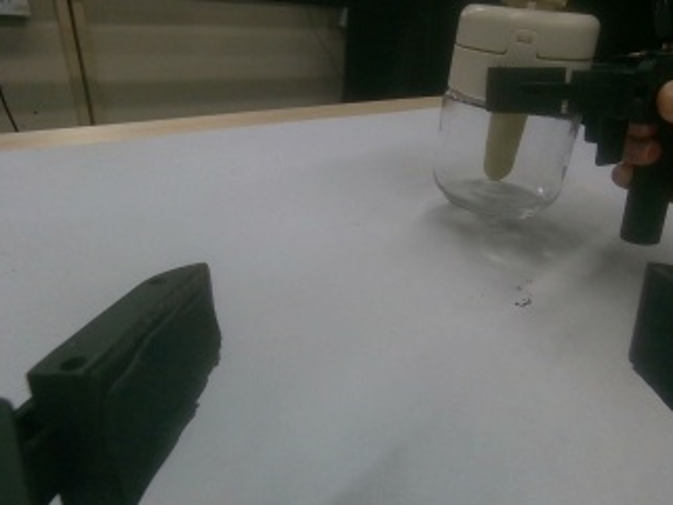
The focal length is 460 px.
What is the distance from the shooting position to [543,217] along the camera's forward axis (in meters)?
0.344

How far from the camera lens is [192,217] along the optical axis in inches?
11.45

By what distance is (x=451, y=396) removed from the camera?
0.191 m

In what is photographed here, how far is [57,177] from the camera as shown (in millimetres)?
315

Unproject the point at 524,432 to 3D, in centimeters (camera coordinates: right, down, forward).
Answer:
(7.6, 7.3, 17.8)

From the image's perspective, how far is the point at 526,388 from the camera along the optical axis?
0.198m

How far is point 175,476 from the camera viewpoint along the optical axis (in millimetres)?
154

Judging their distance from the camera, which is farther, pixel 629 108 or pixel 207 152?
pixel 207 152

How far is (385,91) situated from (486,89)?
1332mm

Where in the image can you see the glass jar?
(503, 158)

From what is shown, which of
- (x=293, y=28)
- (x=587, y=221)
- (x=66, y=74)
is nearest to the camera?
(x=587, y=221)

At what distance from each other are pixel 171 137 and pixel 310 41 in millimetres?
1470

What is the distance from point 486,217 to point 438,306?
4.76 inches

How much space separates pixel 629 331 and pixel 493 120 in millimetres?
139

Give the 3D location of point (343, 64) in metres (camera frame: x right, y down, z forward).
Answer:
(0.032, -0.741, 1.798)

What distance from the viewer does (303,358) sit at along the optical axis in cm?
20.1

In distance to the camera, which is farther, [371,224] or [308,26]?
[308,26]

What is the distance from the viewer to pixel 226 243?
271 mm
